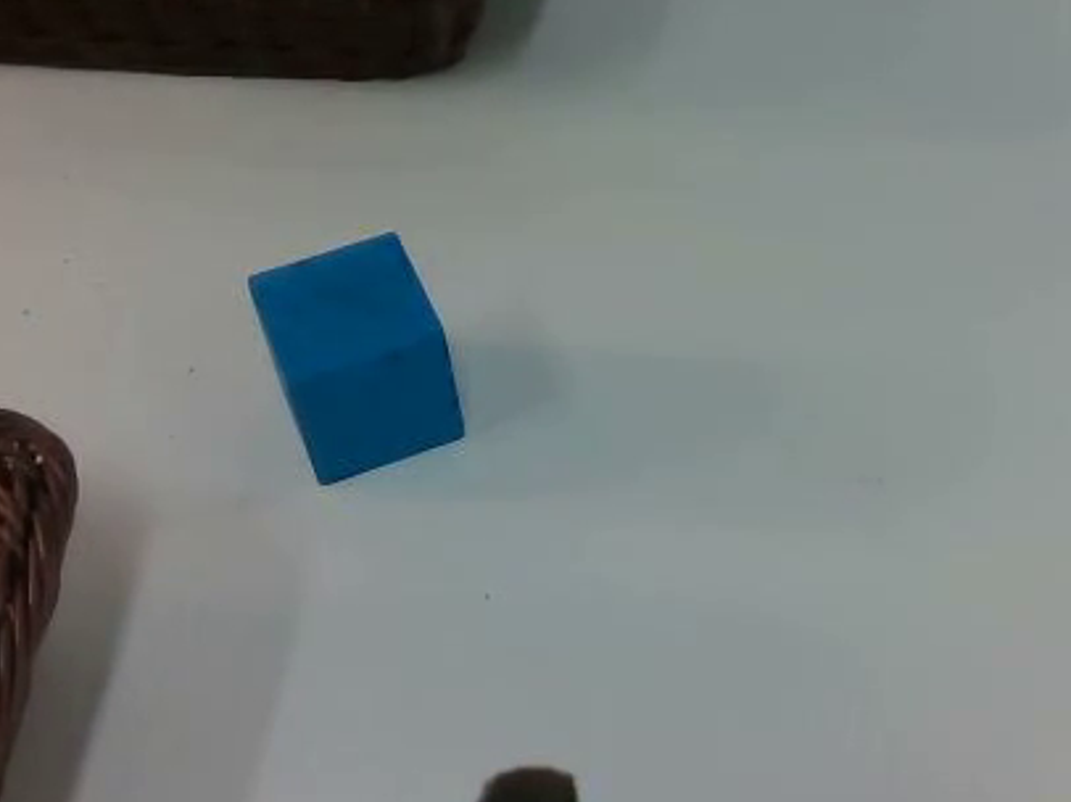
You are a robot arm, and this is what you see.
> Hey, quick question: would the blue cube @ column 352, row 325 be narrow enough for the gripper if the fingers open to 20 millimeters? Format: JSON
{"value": false}
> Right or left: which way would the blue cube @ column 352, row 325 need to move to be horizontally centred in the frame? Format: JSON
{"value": "right"}
